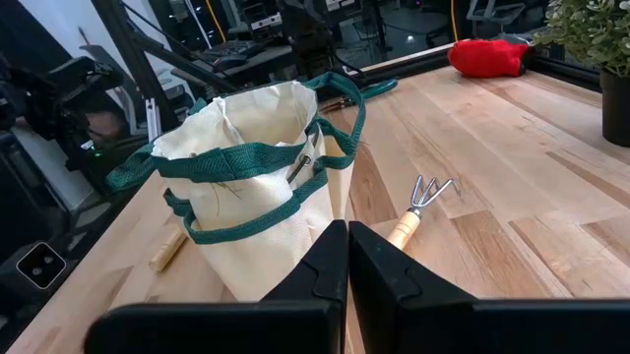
[INFO] gap fingertips the small hand rake at x=418, y=207: 21.6 cm
